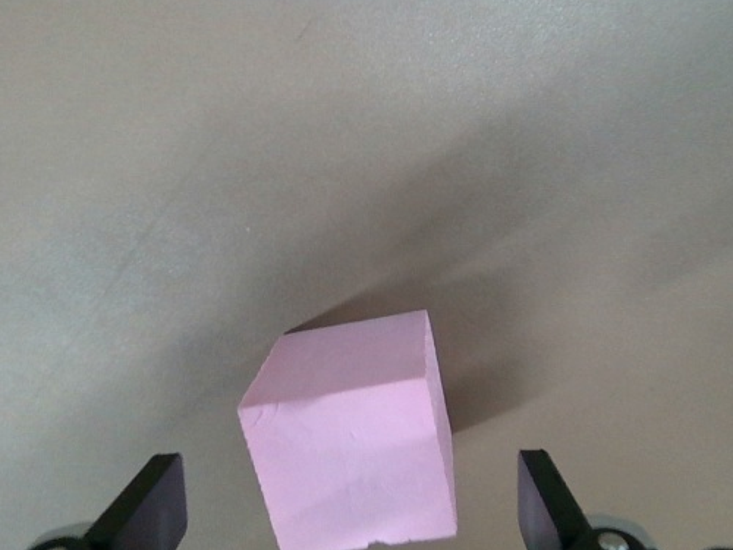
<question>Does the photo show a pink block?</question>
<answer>yes</answer>
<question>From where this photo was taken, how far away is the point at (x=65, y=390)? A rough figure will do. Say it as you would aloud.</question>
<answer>two hundred sixty-three millimetres</answer>
